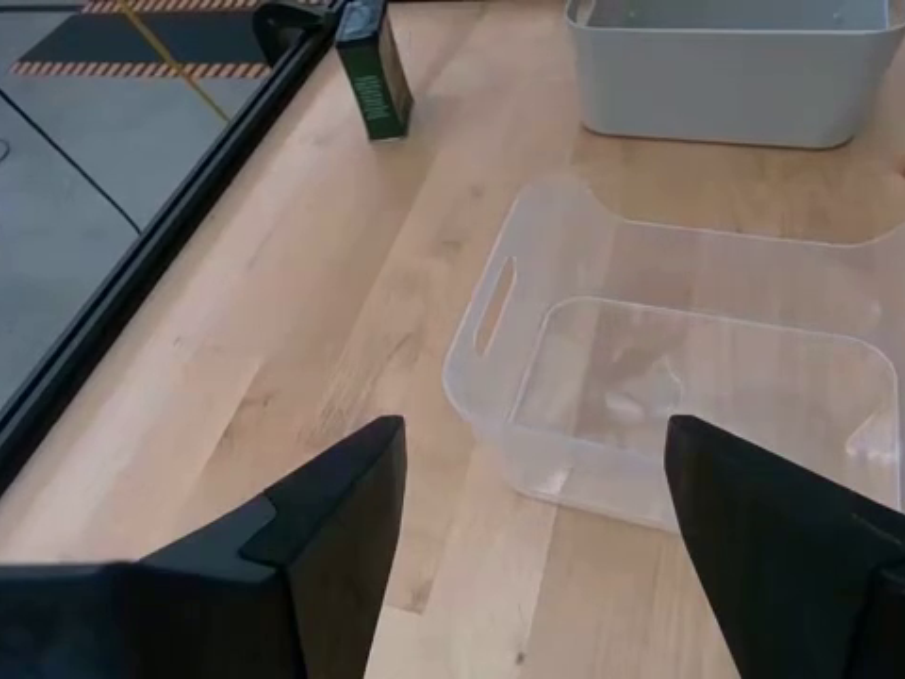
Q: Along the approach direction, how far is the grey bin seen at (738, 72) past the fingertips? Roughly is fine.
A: 12in
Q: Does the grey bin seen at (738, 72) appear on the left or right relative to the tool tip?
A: right
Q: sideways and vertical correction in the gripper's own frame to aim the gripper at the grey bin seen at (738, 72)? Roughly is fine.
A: 6in right; 3in up
